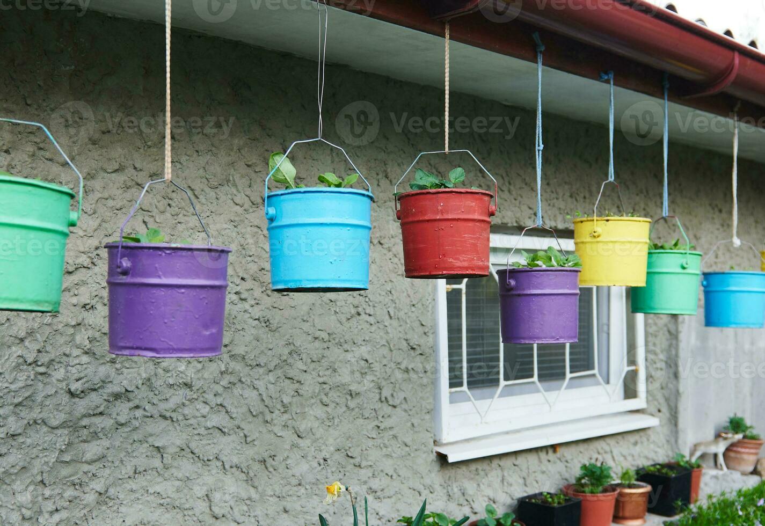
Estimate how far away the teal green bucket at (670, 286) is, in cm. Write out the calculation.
Opposite edges: (631, 288), (699, 288)
Actual span ≈ 30.1 cm
Span in pixels = 699 − 631 = 68 px
Focal length ≈ 730 px
Depth = focal length × actual span / span in pixels = 730 × 30.1 / 68 = 323.1 cm
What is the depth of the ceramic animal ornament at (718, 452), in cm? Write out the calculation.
Opposite edges: (690, 460), (742, 434)
Actual span ≈ 40.3 cm
Span in pixels = √((742 − 690)² + (460 − 434)²) = 58 px
Depth = focal length × actual span / span in pixels = 730 × 40.3 / 58 = 507.2 cm
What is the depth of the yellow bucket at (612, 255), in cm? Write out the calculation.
Opposite edges: (574, 249), (648, 249)
Actual span ≈ 30.1 cm
Span in pixels = 648 − 574 = 74 px
Depth = focal length × actual span / span in pixels = 730 × 30.1 / 74 = 296.9 cm
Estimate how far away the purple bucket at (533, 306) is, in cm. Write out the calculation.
Opposite edges: (500, 305), (578, 305)
Actual span ≈ 28.7 cm
Span in pixels = 578 − 500 = 78 px
Depth = focal length × actual span / span in pixels = 730 × 28.7 / 78 = 268.6 cm
